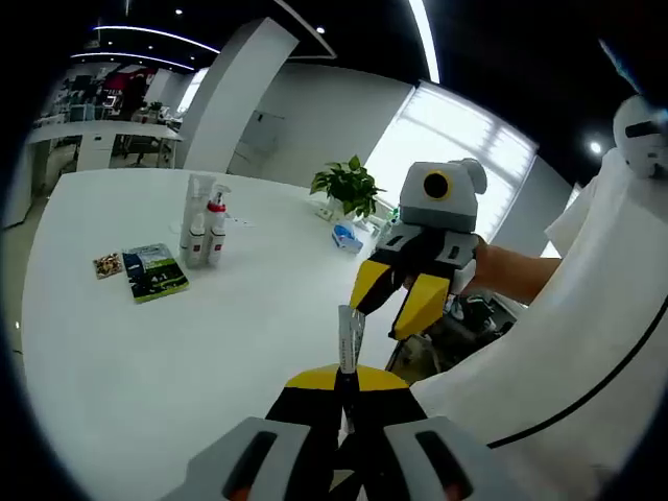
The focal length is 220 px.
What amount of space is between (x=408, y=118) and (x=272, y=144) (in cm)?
189.7

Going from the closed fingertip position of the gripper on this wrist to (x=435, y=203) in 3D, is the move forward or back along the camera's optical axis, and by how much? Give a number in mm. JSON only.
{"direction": "forward", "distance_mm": 66}

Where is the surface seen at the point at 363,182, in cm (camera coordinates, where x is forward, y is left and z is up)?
(108.1, -10.5, 42.7)

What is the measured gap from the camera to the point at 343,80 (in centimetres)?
225.0

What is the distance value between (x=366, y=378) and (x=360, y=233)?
48.26 inches

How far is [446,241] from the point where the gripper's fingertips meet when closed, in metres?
0.132

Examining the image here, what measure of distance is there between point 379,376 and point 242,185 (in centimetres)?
116.5

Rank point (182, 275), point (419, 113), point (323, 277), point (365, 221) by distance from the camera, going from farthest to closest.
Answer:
point (419, 113), point (365, 221), point (323, 277), point (182, 275)

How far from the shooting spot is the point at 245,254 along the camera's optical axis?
0.526 metres

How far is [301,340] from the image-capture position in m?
0.384

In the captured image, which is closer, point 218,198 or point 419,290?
point 419,290

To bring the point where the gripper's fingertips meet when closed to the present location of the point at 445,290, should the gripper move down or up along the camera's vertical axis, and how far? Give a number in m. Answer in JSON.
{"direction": "up", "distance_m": 0.033}

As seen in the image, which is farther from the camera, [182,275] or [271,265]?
[271,265]

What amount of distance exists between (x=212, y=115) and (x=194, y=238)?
2.499 m

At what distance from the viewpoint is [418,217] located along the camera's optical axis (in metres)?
0.209

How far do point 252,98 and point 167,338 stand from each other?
9.549 ft

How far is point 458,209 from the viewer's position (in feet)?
0.593

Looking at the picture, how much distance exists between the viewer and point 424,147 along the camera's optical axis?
213.8cm

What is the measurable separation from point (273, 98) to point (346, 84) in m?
1.218

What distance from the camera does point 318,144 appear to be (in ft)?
8.361

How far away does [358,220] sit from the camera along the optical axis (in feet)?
4.738

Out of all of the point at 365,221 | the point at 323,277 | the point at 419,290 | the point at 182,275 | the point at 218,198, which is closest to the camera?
the point at 419,290

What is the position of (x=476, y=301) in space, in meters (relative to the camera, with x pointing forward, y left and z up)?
(1.510, -1.057, -0.288)

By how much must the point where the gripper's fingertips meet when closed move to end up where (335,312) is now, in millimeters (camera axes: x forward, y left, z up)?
(389, 16, -62)

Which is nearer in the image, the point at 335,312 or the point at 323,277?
the point at 335,312

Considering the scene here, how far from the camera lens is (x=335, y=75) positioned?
2268mm

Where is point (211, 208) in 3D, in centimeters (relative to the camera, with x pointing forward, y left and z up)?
(36.9, 26.0, 11.2)
